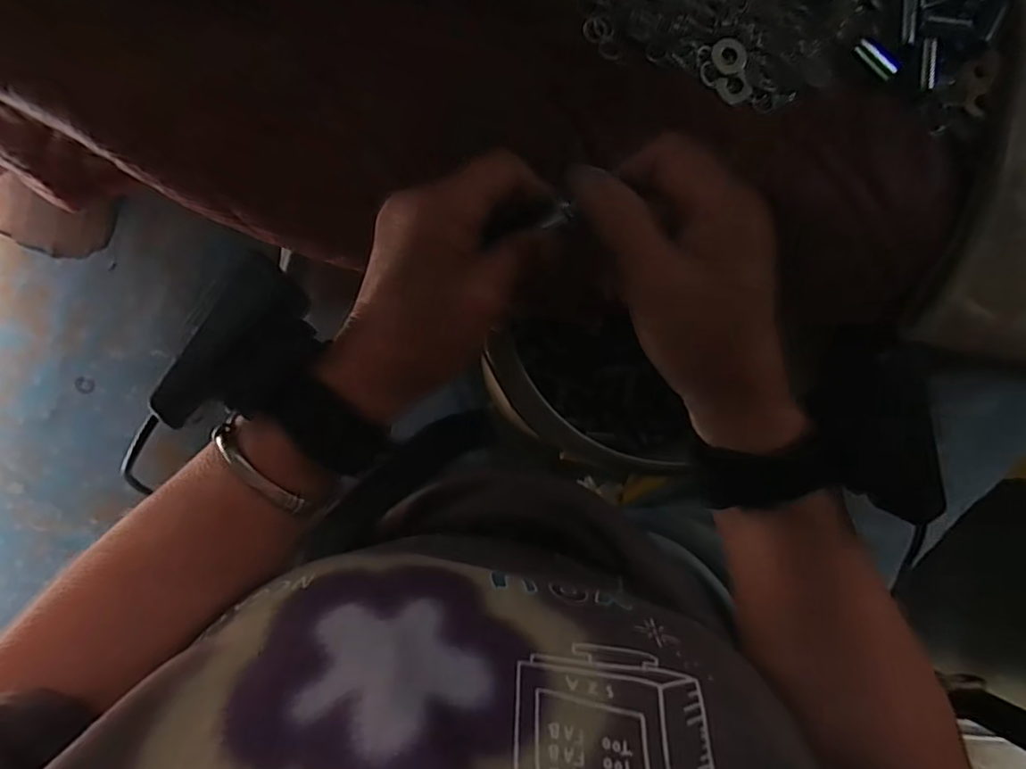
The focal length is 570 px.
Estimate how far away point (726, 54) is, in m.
0.343
